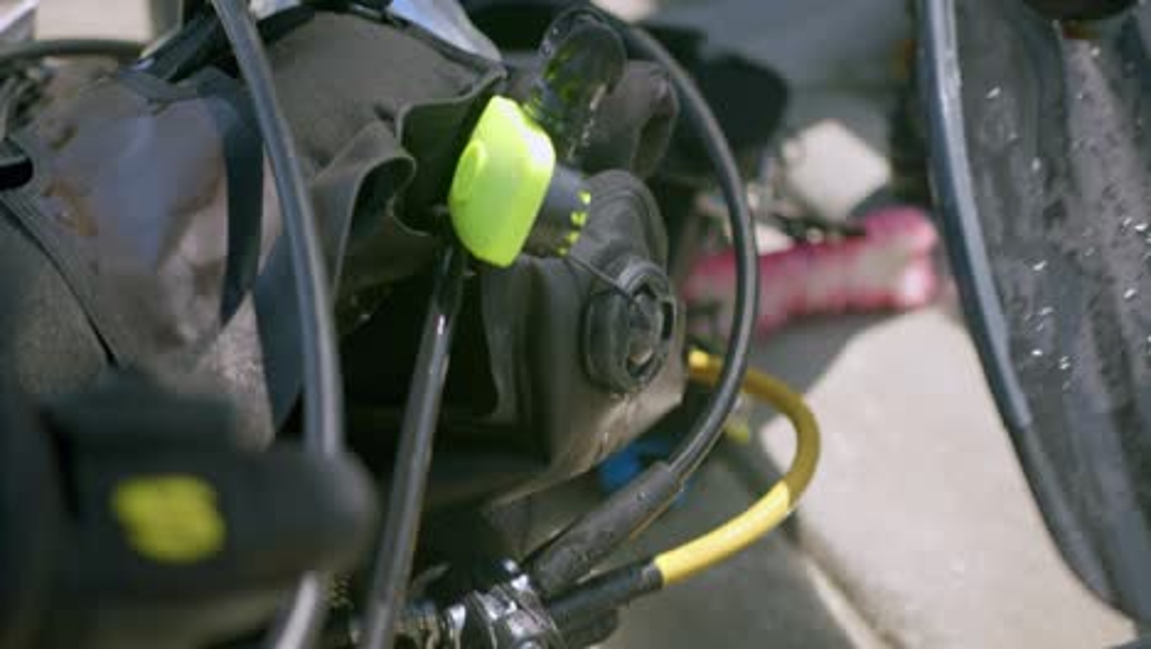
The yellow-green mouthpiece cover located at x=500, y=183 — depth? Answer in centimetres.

82

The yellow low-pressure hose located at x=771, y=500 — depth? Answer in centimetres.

97

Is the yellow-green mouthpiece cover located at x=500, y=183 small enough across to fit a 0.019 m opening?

no

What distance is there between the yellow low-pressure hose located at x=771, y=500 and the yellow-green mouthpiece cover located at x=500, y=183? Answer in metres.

0.24

